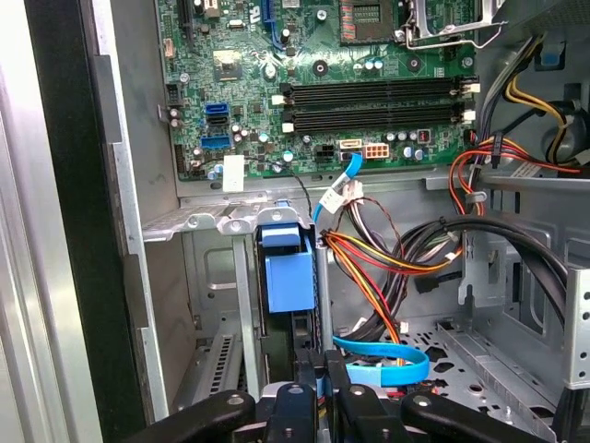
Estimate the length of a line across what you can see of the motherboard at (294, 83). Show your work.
Actual size ≈ 24.0 cm
Edge pixels: (165, 90), (473, 75)
Apparent size = √((473 - 165)² + (90 - 75)²) = 308 px
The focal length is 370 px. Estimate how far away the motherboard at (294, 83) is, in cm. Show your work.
Distance = focal length × actual size / apparent size = 370 × 24.0 / 308 = 28.8 cm
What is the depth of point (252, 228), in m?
0.159
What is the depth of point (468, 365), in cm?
27.3
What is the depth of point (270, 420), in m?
0.095
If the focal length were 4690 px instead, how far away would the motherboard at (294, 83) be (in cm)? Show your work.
Distance = focal length × actual size / apparent size = 4690 × 24.0 / 308 = 365.5 cm
